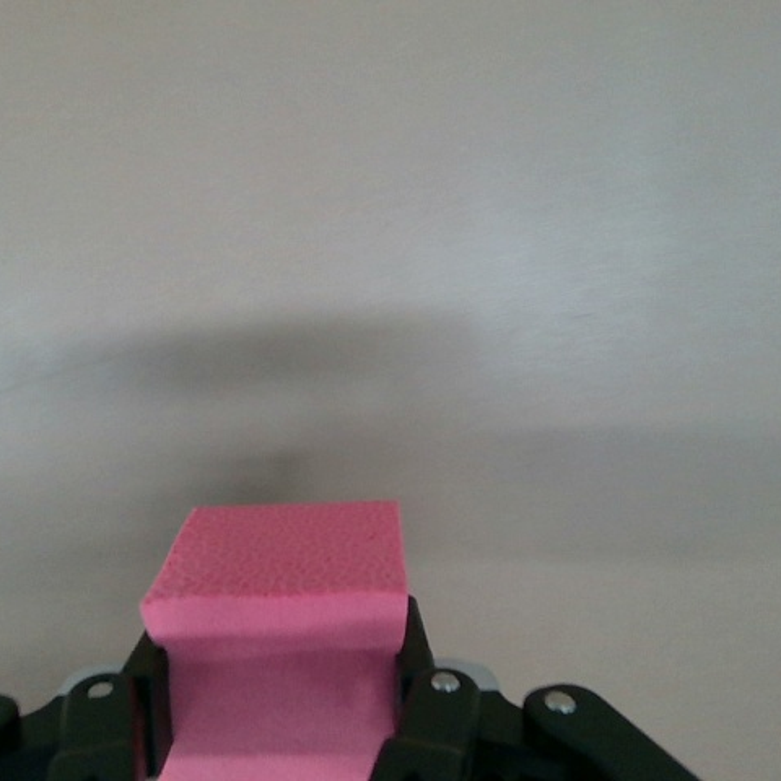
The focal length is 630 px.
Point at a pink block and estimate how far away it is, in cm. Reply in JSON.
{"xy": [274, 606], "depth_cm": 12.4}
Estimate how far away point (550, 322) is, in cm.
28.4
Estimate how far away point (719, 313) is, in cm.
27.5
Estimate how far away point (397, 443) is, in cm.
29.8
